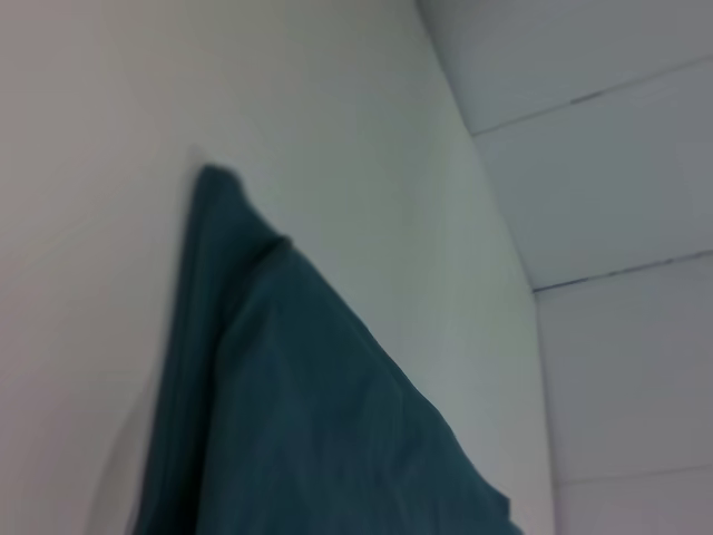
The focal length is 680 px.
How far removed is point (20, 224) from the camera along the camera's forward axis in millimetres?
223

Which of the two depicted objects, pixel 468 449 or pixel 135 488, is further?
pixel 468 449

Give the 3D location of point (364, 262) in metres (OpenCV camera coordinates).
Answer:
(0.012, -0.007, 0.506)

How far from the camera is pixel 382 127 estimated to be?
0.634 metres

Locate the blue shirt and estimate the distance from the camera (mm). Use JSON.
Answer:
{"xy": [324, 414], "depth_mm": 386}

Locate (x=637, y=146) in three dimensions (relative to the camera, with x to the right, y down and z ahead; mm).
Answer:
(433, -189, 1029)

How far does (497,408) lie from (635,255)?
1.742ft

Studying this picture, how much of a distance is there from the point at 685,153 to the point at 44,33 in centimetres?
99.3

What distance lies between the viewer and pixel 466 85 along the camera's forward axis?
0.986 m

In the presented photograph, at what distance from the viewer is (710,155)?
1024 millimetres

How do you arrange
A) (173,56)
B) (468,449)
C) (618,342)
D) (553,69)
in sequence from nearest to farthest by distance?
(173,56)
(468,449)
(553,69)
(618,342)

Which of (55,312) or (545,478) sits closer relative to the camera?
(55,312)

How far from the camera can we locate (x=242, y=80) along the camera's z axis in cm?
39.4

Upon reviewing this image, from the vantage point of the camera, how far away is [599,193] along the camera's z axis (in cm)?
110.3

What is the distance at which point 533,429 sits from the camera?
100.1 centimetres

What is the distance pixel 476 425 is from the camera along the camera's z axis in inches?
27.58

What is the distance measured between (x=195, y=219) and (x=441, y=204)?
19.70 inches

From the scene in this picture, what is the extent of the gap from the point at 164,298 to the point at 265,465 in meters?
0.094
